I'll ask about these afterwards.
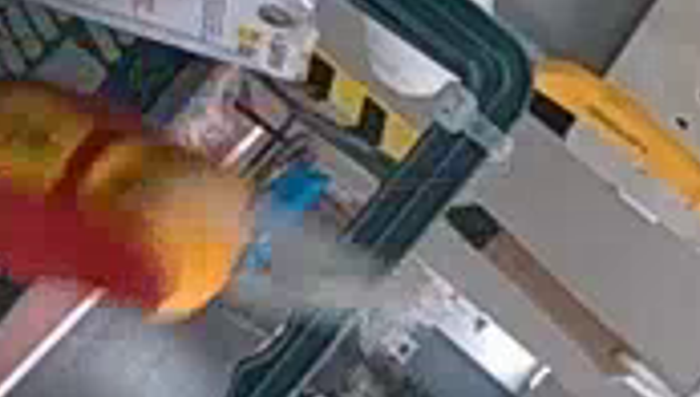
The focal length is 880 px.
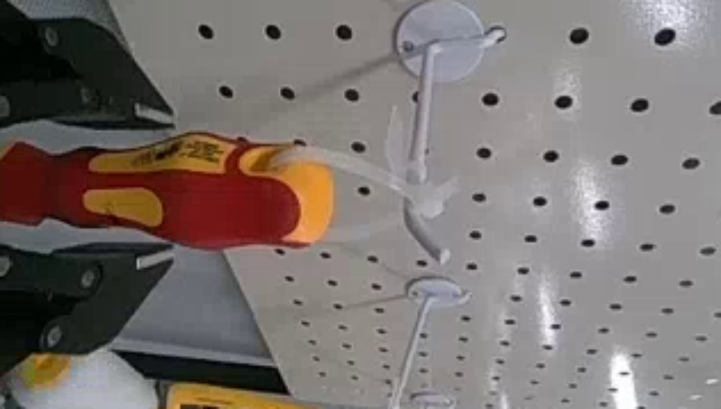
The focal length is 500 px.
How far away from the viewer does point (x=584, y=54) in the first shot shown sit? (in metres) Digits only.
0.47

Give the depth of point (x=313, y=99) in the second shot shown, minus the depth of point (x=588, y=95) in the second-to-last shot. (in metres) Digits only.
-0.05

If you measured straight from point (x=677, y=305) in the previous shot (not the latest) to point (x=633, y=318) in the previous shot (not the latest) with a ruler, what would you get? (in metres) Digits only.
0.20

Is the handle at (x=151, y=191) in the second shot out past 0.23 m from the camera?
No.

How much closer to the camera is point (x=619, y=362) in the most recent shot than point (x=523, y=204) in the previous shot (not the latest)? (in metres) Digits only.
1.83

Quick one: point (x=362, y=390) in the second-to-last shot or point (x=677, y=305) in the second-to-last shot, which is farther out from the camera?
point (x=362, y=390) in the second-to-last shot

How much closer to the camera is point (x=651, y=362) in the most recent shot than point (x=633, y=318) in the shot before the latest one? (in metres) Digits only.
1.85

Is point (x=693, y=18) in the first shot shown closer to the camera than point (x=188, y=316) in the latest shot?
Yes.

